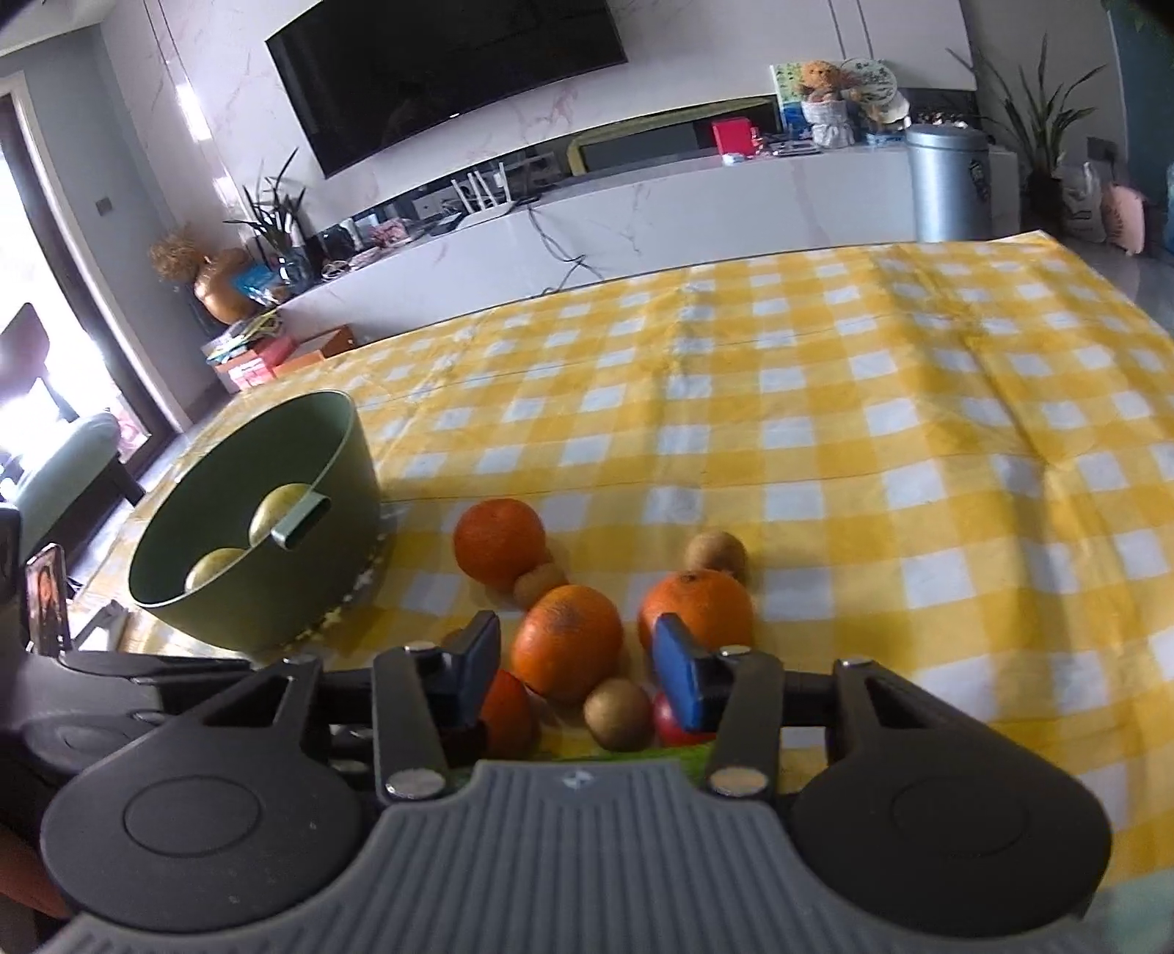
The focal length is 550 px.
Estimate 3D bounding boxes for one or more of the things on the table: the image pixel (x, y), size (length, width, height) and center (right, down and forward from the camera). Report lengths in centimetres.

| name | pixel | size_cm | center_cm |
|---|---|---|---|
| orange fruit | [570, 641] | [4.3, 2.9, 4.1] | [-0.3, 7.0, 20.3] |

